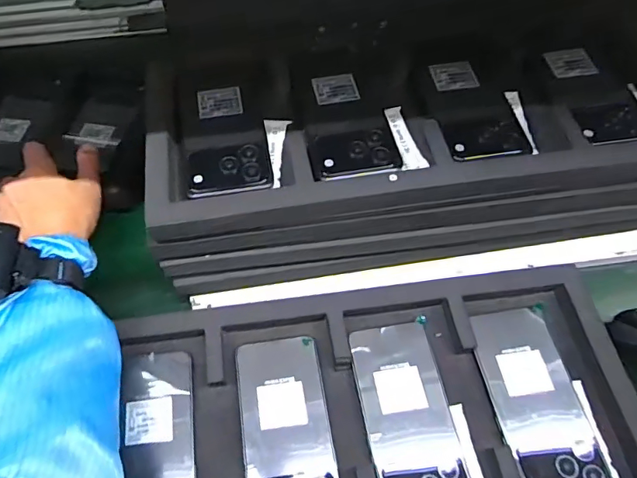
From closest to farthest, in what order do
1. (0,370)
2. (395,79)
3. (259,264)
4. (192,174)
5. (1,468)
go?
1. (1,468)
2. (0,370)
3. (192,174)
4. (259,264)
5. (395,79)

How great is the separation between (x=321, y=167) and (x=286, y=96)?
3.56 inches

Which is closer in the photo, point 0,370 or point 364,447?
point 0,370

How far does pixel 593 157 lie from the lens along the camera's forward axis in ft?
1.307

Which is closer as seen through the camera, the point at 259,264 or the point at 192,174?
the point at 192,174

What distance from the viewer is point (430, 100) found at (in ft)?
1.485

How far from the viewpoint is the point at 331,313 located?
0.446m

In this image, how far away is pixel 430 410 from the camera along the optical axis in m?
0.421

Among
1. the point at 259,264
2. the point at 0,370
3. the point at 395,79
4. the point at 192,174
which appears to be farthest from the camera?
the point at 395,79

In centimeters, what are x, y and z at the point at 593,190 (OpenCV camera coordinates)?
(22.5, -4.0, 41.2)

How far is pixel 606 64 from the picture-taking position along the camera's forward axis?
459mm

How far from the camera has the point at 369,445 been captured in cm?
40.5

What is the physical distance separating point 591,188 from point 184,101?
35.9cm

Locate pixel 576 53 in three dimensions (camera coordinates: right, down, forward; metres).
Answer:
(0.244, -0.177, 0.474)

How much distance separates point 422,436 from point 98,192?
15.04 inches

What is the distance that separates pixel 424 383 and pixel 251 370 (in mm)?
155

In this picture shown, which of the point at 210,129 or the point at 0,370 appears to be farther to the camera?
the point at 210,129

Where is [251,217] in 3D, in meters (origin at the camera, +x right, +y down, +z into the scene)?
(-0.056, -0.018, 0.387)

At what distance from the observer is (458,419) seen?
1.389 ft

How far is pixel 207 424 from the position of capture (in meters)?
0.407

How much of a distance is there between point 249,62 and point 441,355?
0.332 m

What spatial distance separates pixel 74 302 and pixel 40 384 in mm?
75

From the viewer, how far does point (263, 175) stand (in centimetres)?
39.6
